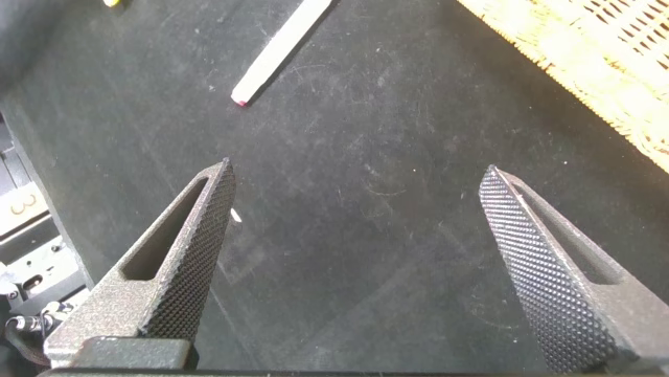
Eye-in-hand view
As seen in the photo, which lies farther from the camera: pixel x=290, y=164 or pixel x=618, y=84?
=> pixel x=290, y=164
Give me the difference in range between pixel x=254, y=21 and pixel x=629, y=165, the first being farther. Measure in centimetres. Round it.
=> 10 centimetres
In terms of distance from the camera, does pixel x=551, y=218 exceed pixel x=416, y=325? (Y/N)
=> N
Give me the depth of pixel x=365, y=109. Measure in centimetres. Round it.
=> 29 centimetres
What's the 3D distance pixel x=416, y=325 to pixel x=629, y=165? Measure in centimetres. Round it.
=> 18 centimetres
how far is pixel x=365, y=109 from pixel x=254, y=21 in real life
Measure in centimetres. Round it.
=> 15 centimetres
